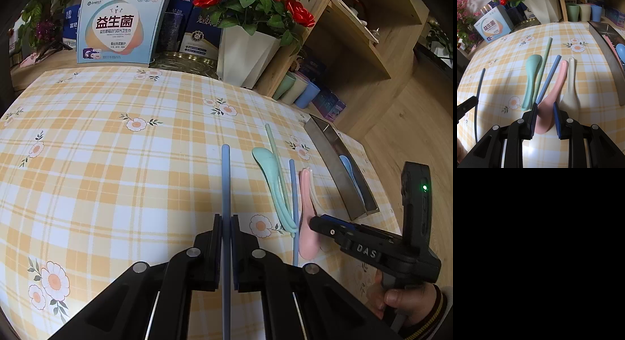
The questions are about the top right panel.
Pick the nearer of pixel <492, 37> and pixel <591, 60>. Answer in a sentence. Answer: Pixel <591, 60> sits closer.
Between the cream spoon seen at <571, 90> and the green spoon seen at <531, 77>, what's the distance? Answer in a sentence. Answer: I'd say 0.085 metres.
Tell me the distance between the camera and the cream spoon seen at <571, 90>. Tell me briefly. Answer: Around 0.140 metres.
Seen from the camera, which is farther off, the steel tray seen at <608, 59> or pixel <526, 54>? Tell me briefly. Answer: Pixel <526, 54>, I'd say.
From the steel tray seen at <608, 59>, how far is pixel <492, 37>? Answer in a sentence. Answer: It comes to 0.709 metres.
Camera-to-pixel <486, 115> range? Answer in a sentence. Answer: It's 0.176 metres away.
